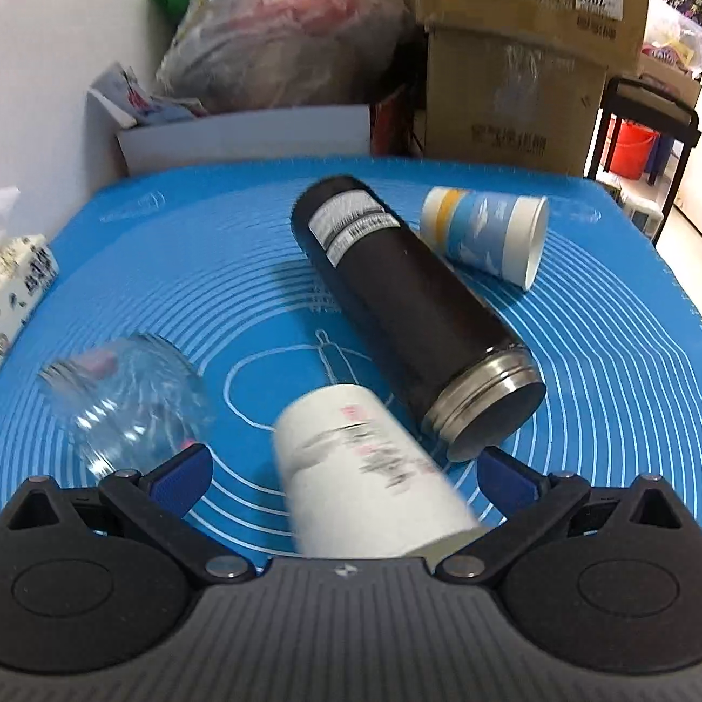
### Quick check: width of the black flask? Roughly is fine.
about 58 mm

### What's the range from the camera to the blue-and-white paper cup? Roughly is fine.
about 253 mm

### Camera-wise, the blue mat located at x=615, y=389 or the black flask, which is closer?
the black flask

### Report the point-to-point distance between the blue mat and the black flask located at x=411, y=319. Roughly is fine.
about 151 mm

